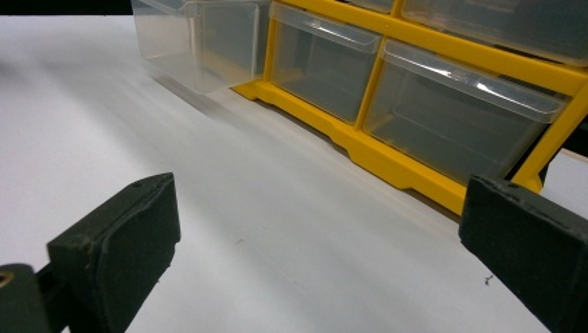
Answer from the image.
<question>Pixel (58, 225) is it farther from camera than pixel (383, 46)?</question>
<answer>No.</answer>
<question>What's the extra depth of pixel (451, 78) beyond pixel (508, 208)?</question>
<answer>12.0 centimetres.</answer>
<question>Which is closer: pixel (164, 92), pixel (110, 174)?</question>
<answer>Pixel (110, 174).</answer>
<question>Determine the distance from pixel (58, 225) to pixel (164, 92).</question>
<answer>19.8 centimetres.</answer>
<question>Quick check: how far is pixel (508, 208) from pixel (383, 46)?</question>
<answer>17.5 centimetres.</answer>
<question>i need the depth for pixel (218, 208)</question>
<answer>20.1 centimetres.</answer>
